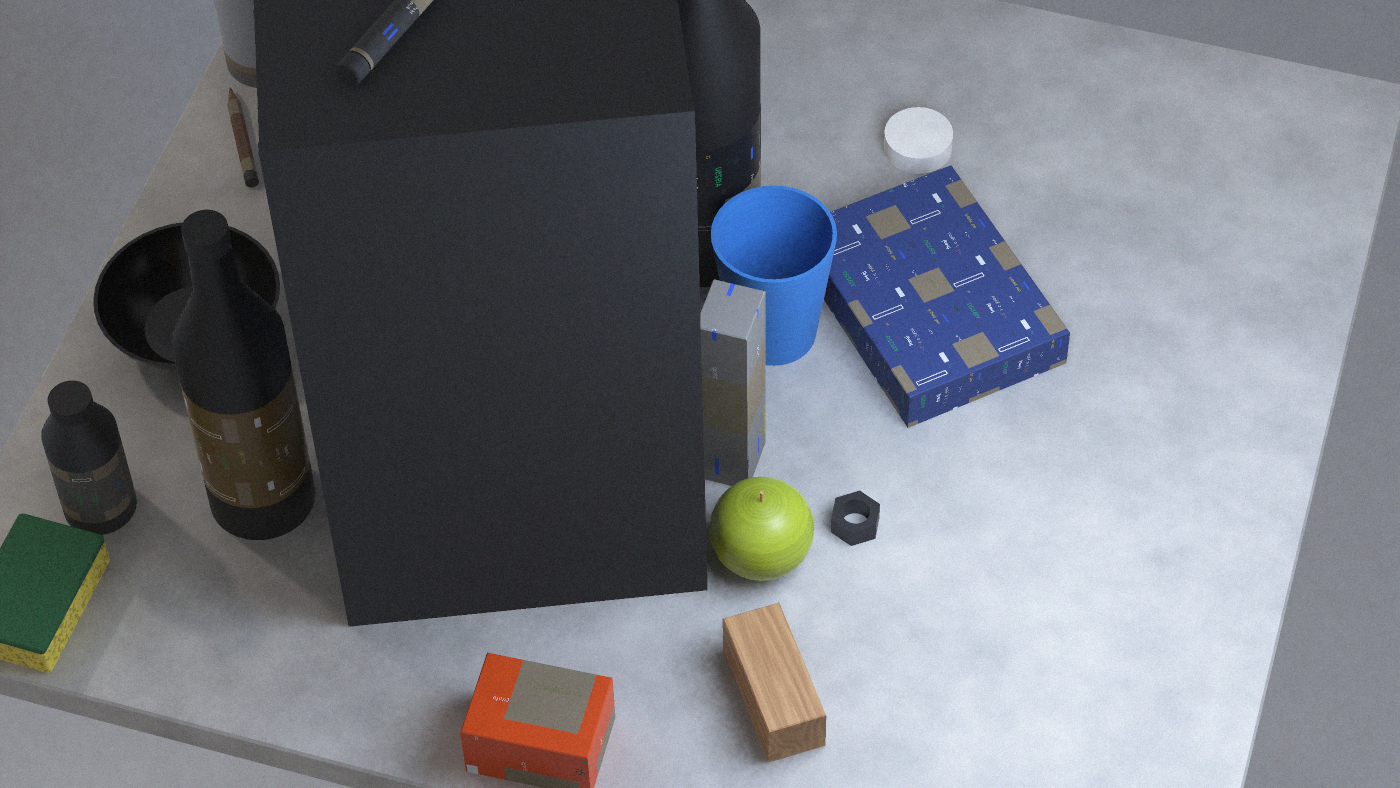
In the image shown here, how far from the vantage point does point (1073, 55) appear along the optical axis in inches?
101.30

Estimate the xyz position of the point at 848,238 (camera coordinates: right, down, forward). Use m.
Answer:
(0.110, -0.116, 2.415)

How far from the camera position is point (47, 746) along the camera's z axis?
3.133m

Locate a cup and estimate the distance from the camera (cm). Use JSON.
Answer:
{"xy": [778, 250], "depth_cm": 238.9}

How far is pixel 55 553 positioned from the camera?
7.430 feet

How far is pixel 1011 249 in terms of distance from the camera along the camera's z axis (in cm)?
245.5

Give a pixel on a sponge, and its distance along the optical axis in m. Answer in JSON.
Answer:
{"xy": [45, 588], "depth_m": 2.247}

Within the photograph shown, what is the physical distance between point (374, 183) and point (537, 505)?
0.349 meters

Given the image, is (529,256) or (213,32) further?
(213,32)

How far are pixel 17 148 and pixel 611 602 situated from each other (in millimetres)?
1554

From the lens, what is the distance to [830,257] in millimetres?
2311

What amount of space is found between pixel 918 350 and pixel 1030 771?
1.107ft

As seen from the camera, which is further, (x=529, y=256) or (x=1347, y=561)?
(x=1347, y=561)

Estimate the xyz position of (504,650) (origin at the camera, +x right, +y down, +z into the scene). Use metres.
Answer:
(-0.135, 0.178, 2.247)

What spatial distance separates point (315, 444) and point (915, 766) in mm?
460

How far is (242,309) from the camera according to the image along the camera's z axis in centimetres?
213.9

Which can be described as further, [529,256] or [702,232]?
[702,232]

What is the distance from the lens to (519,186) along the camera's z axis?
1.909 meters

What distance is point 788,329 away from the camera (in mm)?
2351
